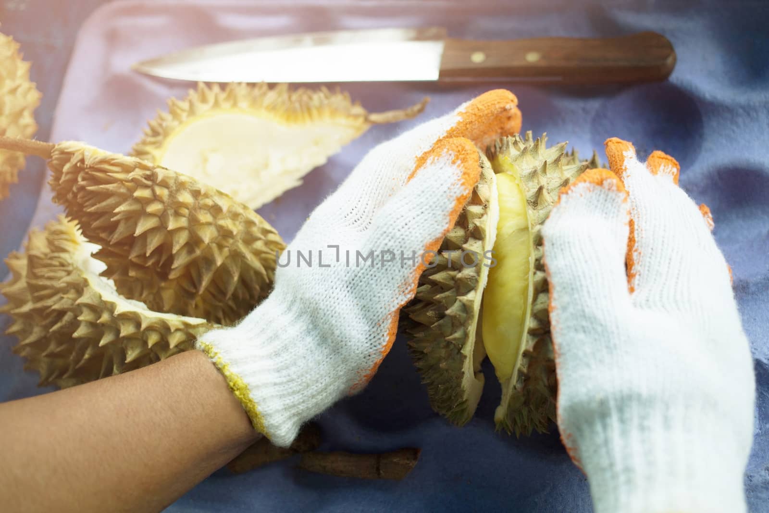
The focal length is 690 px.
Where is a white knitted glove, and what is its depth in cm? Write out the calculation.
Position in the image: (351, 284)
Endpoints: (249, 416), (498, 90)
Apparent size = sqrt((498 - 249)^2 + (416 - 90)^2) = 410 px
True size ≈ 19.9 cm
Distance = focal length * true size / apparent size = 690 * 19.9 / 410 = 33.5 cm
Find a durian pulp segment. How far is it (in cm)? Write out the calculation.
Position in the image: (507, 279)
Endpoints: (503, 388), (507, 159)
Apparent size = sqrt((507 - 503)^2 + (388 - 159)^2) = 229 px
True size ≈ 10.5 cm
Distance = focal length * true size / apparent size = 690 * 10.5 / 229 = 31.6 cm
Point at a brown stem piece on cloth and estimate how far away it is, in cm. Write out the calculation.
Position in the image: (362, 464)
Endpoints: (299, 464), (416, 464)
Apparent size = 416 - 299 = 117 px
True size ≈ 6.6 cm
Distance = focal length * true size / apparent size = 690 * 6.6 / 117 = 38.9 cm
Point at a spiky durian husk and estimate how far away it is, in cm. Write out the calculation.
Position in the image: (538, 339)
Endpoints: (528, 434), (542, 136)
Apparent size = sqrt((542 - 528)^2 + (434 - 136)^2) = 298 px
True size ≈ 13.7 cm
Distance = focal length * true size / apparent size = 690 * 13.7 / 298 = 31.7 cm
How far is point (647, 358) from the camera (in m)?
0.27
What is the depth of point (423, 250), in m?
0.32
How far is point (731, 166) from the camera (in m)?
0.43
